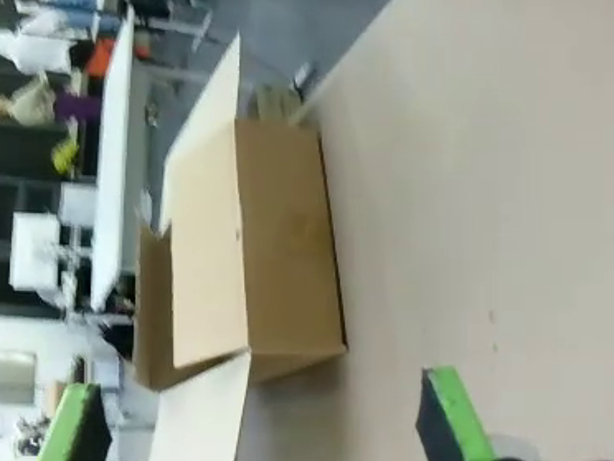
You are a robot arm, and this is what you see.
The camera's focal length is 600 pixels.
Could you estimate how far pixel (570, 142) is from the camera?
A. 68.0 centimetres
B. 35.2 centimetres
B
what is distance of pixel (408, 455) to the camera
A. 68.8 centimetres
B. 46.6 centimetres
B
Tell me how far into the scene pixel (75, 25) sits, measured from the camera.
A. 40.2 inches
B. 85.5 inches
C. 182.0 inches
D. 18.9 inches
C
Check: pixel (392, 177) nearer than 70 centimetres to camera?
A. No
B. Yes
B
